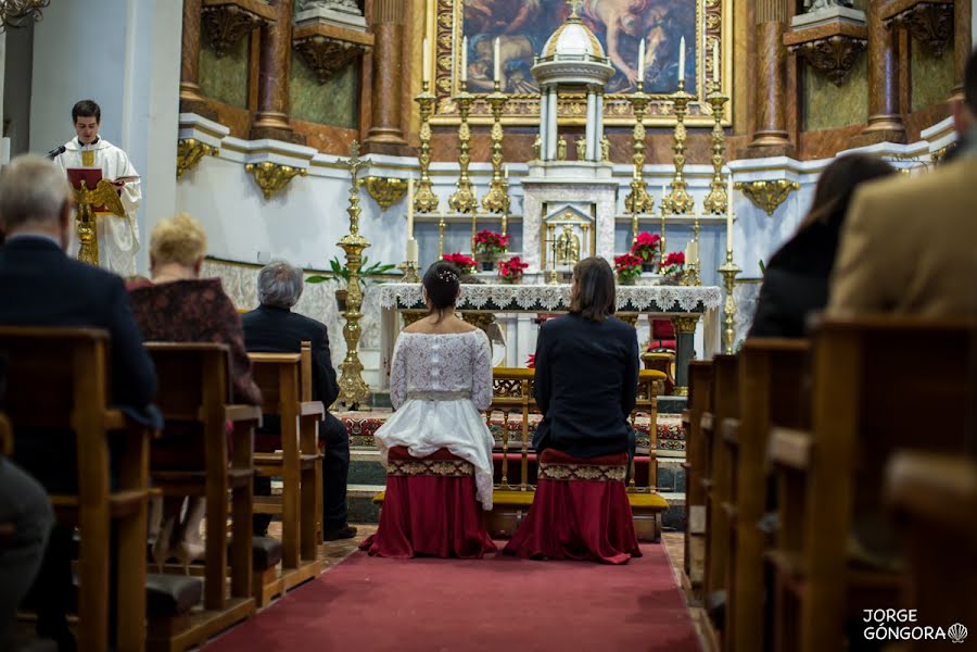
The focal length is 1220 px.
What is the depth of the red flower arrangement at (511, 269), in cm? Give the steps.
Edges: (497, 266), (528, 266)
Physical size ≈ 24.3 cm
Size in the image = 528 - 497 = 31 px
Distance from the camera = focal length · physical size / size in the image = 1220 · 24.3 / 31 = 956.3 cm
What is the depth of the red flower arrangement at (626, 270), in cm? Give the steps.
Edges: (628, 252), (628, 285)
Physical size ≈ 25.0 cm
Size in the image = 285 - 252 = 33 px
Distance from the camera = focal length · physical size / size in the image = 1220 · 25.0 / 33 = 924.2 cm
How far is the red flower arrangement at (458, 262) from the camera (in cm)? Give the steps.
Edges: (444, 253), (471, 273)
Physical size ≈ 26.1 cm
Size in the image = √((471 - 444)² + (273 - 253)²) = 34 px
Distance from the camera = focal length · physical size / size in the image = 1220 · 26.1 / 34 = 936.5 cm
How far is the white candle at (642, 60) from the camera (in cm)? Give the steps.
Edges: (642, 38), (640, 81)
Physical size ≈ 37.9 cm
Size in the image = √((642 - 640)² + (81 - 38)²) = 43 px
Distance from the camera = focal length · physical size / size in the image = 1220 · 37.9 / 43 = 1075.3 cm
